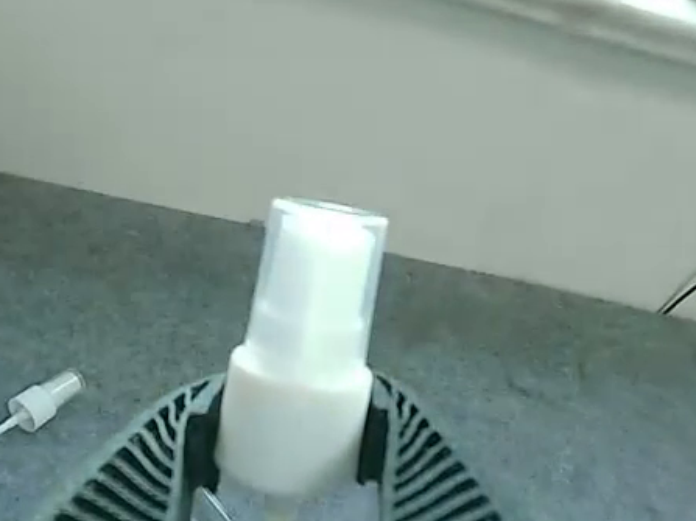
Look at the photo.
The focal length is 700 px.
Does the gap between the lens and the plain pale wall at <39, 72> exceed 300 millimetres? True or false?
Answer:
True.
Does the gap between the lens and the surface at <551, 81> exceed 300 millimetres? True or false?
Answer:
True.
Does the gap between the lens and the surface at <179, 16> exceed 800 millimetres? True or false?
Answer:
False.
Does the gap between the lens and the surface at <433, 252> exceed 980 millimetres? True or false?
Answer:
False.
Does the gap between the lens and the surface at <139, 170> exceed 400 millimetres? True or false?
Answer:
True.
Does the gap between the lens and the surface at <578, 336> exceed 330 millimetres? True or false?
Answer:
True.
